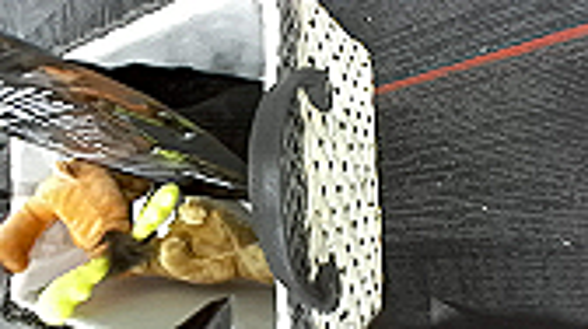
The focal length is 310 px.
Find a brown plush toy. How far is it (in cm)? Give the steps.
Location: (208, 253)
Edges: (203, 197), (203, 281)
Size in the image = 281 − 197 = 84 px
True size ≈ 8.4 cm
Distance from the camera = focal length × true size / size in the image = 310 × 8.4 / 84 = 31.0 cm
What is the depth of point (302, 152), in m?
0.19
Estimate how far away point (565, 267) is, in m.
0.24
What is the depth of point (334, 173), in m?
0.23
